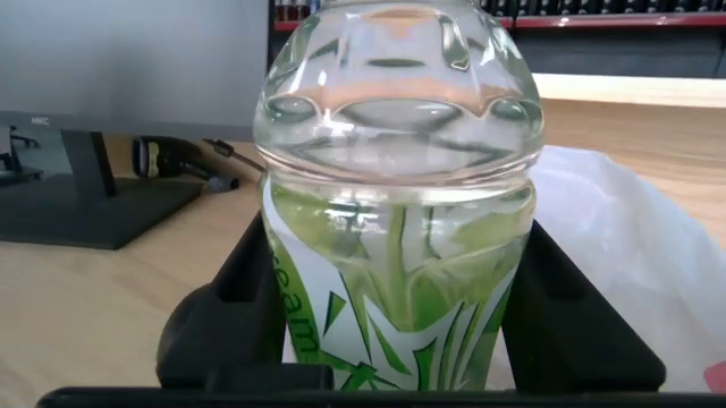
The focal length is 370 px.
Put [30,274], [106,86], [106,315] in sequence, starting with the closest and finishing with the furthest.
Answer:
[106,315] → [30,274] → [106,86]

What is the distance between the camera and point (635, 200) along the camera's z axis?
191mm

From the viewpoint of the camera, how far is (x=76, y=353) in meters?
0.247

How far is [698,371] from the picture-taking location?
17.3 centimetres

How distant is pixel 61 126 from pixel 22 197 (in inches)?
5.89

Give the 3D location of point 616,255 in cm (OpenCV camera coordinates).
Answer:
(13.9, 2.8, 19.8)

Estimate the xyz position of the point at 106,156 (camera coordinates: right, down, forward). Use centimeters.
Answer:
(-31.5, -5.9, 45.8)

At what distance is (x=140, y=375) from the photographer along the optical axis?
0.230 m

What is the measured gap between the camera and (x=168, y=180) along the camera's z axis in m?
0.548

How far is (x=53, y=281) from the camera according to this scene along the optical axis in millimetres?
322

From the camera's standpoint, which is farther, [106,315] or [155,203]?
[155,203]

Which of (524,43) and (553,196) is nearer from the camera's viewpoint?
(553,196)

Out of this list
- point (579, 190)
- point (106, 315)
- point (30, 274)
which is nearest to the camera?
point (579, 190)

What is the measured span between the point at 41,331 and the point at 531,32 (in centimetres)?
182.9

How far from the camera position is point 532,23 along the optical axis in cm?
153.4

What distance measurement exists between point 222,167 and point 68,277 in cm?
27.4

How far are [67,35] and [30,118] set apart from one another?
10.4 centimetres

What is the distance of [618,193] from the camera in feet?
0.646

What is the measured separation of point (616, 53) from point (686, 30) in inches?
8.59

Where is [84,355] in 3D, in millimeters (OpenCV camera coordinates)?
(-183, 101, 245)

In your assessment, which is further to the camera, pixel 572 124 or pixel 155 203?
pixel 155 203

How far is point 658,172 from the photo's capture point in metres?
0.356

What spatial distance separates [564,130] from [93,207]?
53.7 cm
